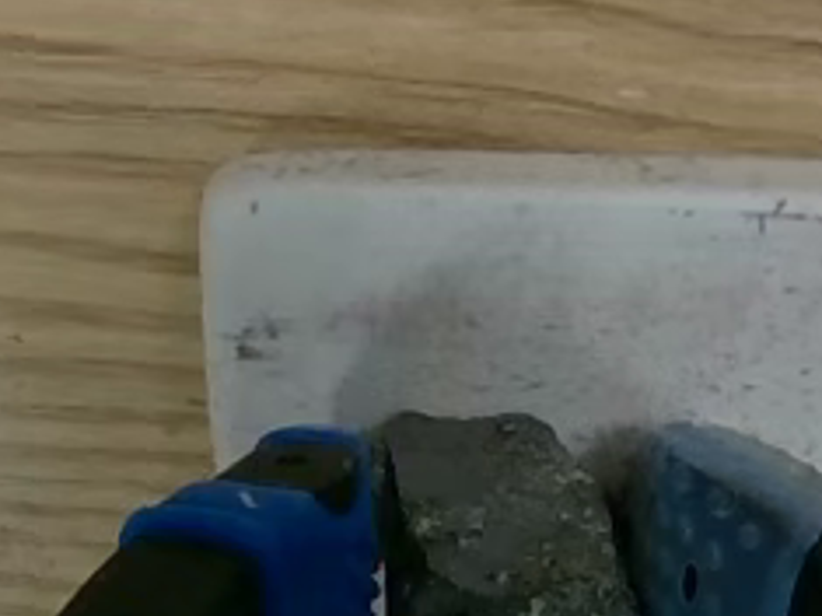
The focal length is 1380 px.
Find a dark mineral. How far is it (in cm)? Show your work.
Position in the image: (505, 586)
Edge pixels: (390, 596), (624, 575)
Span in pixels = sqrt((624 - 390)^2 + (596 - 575)^2) = 235 px
Real span: about 2.1 cm
Distance from the camera = focal length * real span / span in pixels = 1380 * 2.1 / 235 = 12.3 cm
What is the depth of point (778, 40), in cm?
11.2
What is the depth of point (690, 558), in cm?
11.9
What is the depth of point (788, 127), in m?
0.115
